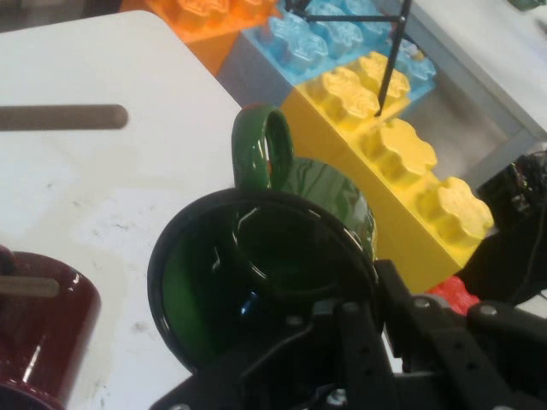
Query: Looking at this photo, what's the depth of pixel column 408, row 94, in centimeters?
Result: approx. 116cm
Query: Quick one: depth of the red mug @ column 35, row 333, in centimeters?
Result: approx. 29cm
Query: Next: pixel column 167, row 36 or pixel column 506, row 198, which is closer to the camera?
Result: pixel column 167, row 36
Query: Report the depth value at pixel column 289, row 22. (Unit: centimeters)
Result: approx. 99cm
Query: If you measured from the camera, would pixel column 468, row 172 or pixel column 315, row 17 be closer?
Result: pixel column 315, row 17
